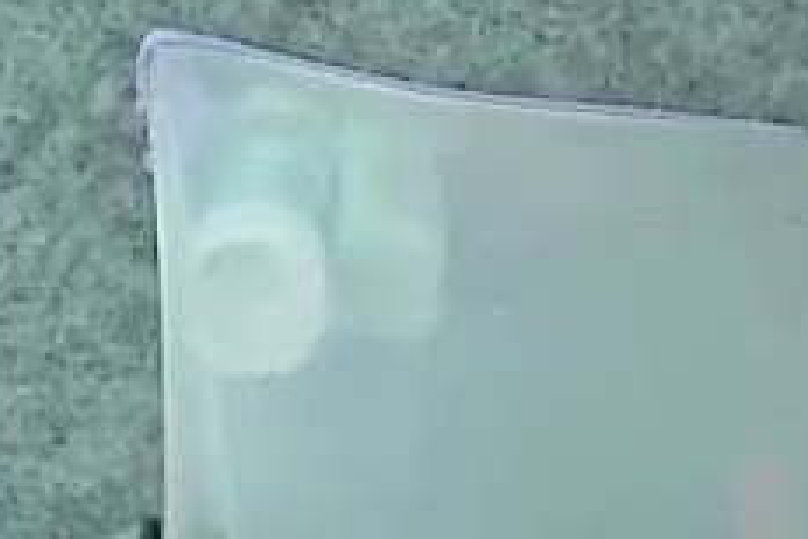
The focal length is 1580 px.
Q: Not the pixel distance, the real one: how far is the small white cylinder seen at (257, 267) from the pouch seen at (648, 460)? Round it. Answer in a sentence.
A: From the small white cylinder seen at (257, 267) to the pouch seen at (648, 460) it is 0.07 meters.
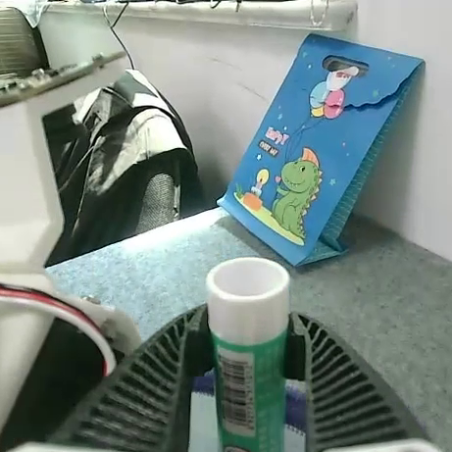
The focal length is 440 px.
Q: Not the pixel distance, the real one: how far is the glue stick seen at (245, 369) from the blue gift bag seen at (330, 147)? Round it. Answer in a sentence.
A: From the glue stick seen at (245, 369) to the blue gift bag seen at (330, 147) it is 0.41 meters.
